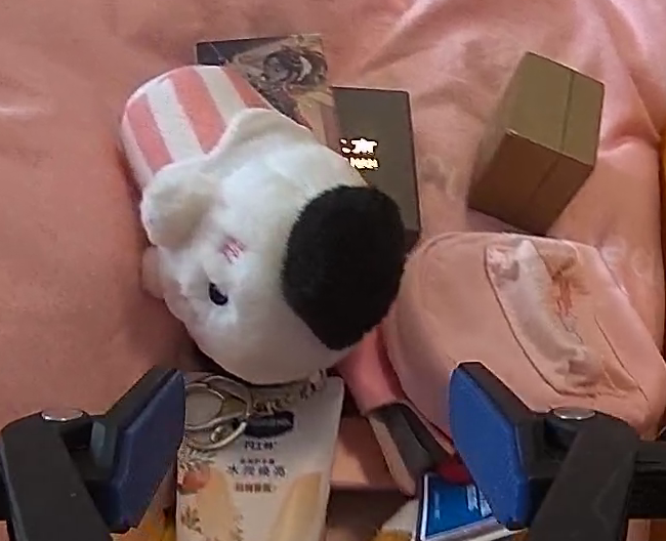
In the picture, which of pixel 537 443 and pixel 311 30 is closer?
pixel 537 443

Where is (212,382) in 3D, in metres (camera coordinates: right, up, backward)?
(-0.042, -0.040, -0.267)

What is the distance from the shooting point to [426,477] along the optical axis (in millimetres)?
252

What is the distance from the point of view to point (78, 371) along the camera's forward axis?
0.223 meters

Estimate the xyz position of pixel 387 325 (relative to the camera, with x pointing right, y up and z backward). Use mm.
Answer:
(19, -19, -263)

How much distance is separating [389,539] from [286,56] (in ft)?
0.682

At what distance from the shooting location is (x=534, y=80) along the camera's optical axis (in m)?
0.342

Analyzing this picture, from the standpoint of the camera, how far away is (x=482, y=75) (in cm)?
39.7

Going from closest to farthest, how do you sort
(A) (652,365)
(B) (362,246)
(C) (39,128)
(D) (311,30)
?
(B) (362,246)
(C) (39,128)
(A) (652,365)
(D) (311,30)

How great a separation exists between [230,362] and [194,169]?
59mm

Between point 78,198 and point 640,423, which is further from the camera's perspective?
point 640,423

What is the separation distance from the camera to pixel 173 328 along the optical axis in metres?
0.269

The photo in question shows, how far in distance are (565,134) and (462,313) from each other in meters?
0.115

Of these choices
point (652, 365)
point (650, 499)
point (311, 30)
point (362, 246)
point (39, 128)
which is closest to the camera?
point (650, 499)

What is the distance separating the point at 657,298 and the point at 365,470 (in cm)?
17.5

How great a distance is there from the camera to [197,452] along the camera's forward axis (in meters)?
0.254

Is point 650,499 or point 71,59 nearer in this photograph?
point 650,499

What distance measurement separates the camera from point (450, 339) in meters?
0.253

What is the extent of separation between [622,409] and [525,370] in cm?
4.9

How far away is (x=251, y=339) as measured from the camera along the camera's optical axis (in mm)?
219

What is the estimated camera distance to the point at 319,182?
0.211 meters

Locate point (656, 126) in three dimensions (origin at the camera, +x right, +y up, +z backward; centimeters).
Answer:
(19.6, 8.4, -42.7)

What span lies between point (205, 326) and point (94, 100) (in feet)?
0.351
